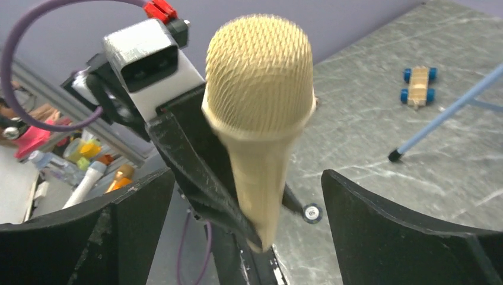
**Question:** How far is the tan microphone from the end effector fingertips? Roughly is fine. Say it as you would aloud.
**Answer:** sixty-one millimetres

